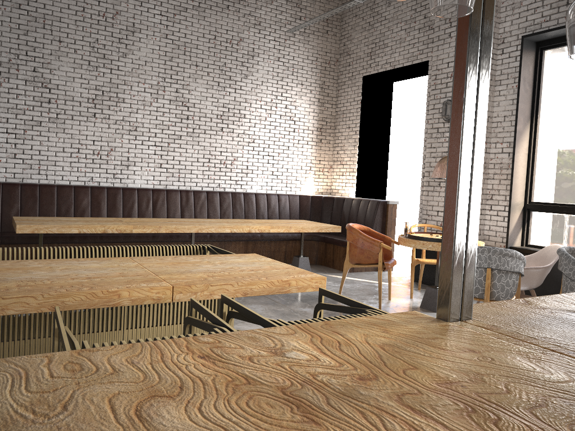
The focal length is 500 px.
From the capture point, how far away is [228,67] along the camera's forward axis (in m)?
8.51

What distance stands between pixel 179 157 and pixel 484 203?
186 inches

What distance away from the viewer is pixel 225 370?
2.56 feet

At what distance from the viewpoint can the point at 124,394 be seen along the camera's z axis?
0.68 metres

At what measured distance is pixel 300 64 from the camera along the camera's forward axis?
9238 mm

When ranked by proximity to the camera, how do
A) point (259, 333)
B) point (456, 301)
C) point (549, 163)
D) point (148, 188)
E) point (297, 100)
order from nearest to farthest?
point (259, 333) < point (456, 301) < point (549, 163) < point (148, 188) < point (297, 100)

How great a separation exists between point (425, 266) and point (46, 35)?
6311 mm

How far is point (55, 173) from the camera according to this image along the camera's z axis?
7.25 meters

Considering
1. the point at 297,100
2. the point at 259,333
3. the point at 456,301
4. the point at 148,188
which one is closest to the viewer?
the point at 259,333

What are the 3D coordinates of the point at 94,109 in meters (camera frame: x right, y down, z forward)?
(-2.90, -1.44, 7.45)

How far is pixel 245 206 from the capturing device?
8.29m

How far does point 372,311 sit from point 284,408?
1.92 m

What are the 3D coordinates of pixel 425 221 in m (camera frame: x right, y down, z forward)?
(1.99, 0.24, 7.18)

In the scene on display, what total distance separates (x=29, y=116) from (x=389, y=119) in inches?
240

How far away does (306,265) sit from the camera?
739 centimetres

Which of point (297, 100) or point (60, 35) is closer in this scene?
point (60, 35)

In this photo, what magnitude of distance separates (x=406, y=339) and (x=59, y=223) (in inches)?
208

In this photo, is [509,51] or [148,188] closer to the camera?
[509,51]

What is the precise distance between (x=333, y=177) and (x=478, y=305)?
8453 millimetres

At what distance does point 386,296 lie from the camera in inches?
243

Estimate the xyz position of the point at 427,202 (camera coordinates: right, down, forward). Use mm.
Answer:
(2015, -43, 7160)

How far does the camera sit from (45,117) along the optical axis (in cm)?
713

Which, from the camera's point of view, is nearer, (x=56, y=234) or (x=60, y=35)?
(x=56, y=234)
